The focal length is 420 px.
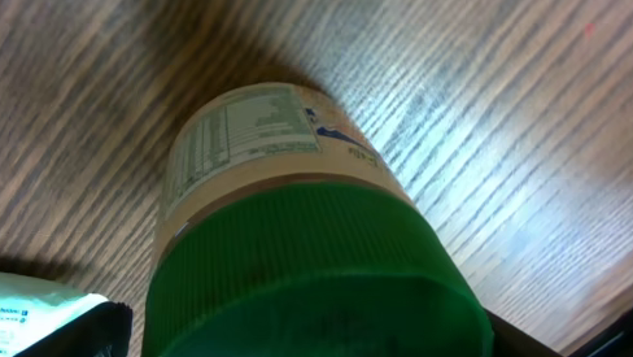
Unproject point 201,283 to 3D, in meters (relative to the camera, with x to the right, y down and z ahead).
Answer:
(-0.018, 0.016, 0.065)

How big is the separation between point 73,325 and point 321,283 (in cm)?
5.0

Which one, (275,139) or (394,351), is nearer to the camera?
(394,351)

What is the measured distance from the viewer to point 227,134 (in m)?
0.10

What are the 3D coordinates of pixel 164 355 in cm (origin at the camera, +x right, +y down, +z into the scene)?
(-2.2, 2.6, 6.1)

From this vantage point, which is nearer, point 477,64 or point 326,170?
point 326,170

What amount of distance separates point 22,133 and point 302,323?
0.362ft

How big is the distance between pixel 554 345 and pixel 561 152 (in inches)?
5.39

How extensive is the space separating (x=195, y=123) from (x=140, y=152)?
0.095 ft

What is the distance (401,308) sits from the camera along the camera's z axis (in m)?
0.07

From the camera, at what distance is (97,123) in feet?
0.41

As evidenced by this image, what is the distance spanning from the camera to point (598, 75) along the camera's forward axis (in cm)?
16.0

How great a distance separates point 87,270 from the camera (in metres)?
0.15

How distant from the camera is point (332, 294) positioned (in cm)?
6.2

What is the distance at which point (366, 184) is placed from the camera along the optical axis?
8.1cm

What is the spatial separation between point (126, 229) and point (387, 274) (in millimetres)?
115

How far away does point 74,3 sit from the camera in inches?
4.25

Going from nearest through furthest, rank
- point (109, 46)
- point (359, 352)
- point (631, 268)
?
1. point (359, 352)
2. point (109, 46)
3. point (631, 268)

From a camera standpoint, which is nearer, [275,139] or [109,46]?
[275,139]

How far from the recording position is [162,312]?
67 mm

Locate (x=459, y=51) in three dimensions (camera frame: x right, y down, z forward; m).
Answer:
(0.048, -0.042, 0.142)

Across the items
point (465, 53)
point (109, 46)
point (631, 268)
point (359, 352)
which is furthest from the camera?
point (631, 268)
